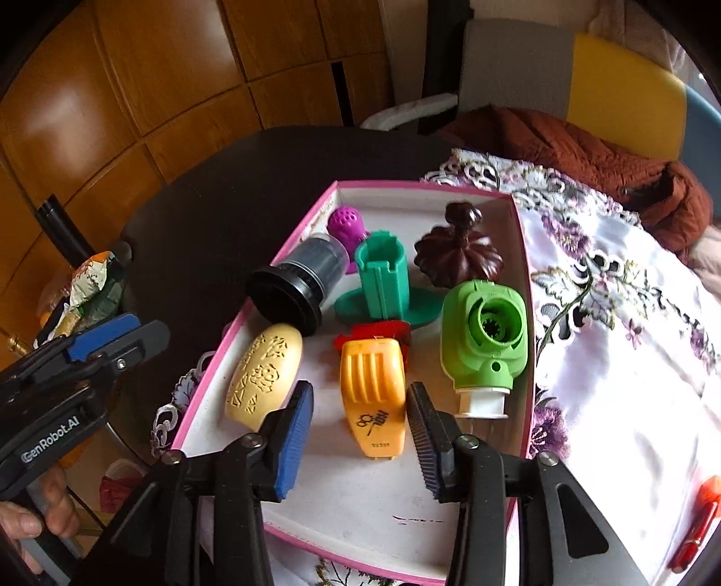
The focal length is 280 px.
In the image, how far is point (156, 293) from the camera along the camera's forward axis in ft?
0.92

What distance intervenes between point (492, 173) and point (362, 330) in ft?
0.89

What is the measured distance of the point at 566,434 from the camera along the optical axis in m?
0.13

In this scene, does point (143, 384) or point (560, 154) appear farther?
point (560, 154)

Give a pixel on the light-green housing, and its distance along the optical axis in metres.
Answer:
(484,333), 0.126 metres

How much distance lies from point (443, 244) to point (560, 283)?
118 mm

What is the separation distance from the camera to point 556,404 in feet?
0.47

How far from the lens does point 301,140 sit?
1.616ft

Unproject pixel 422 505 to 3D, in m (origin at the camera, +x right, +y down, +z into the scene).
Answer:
(0.034, 0.103, 0.122)

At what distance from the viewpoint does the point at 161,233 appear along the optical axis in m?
0.39

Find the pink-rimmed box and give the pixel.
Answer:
(526, 315)

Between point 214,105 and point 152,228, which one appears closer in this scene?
point 152,228

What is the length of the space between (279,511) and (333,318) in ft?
0.46

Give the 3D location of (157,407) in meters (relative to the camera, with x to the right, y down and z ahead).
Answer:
(-0.177, 0.081, 0.188)

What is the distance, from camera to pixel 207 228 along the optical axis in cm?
34.0

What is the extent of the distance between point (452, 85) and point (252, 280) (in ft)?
3.43

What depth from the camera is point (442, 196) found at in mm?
249

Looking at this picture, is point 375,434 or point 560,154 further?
point 560,154

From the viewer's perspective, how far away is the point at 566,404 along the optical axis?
138mm
